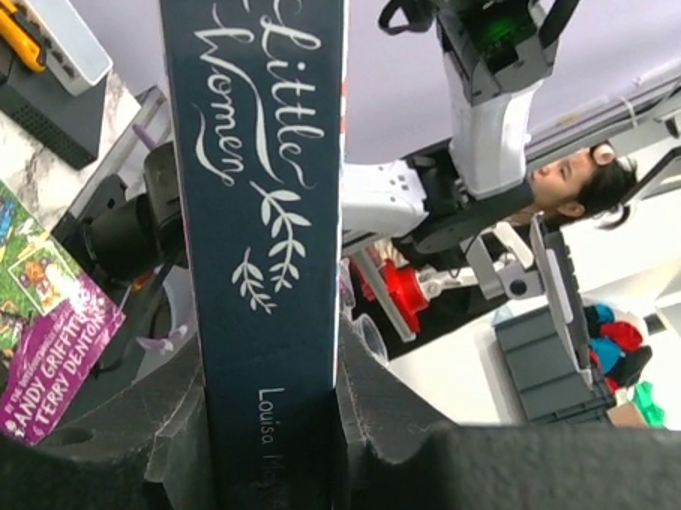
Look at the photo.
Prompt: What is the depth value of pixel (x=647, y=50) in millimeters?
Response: 722

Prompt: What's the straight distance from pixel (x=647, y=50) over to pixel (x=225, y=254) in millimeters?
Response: 788

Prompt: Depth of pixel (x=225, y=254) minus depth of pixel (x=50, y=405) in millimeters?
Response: -277

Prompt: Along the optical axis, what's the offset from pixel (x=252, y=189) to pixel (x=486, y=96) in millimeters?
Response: 326

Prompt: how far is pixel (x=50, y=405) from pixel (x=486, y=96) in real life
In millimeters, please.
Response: 348

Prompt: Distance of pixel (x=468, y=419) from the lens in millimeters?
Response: 2649

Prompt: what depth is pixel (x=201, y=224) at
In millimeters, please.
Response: 77

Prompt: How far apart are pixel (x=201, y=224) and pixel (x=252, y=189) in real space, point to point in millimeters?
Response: 8

